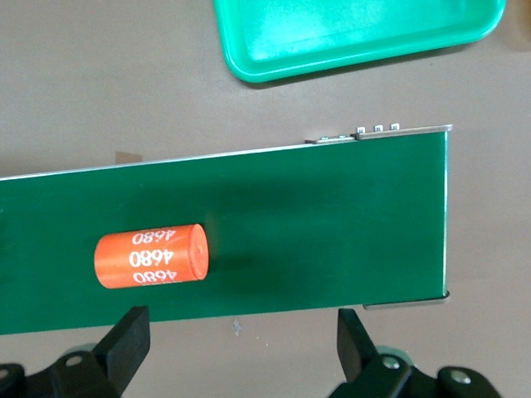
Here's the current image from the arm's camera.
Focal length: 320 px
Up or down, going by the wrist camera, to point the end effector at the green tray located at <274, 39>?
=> That's a move up.
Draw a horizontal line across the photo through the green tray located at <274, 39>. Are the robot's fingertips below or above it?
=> The robot's fingertips appear below the green tray located at <274, 39> in the photo.
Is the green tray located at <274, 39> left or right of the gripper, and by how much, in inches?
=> Close to 0.7 inches right.
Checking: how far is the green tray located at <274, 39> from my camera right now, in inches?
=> Estimated at 12.3 inches.
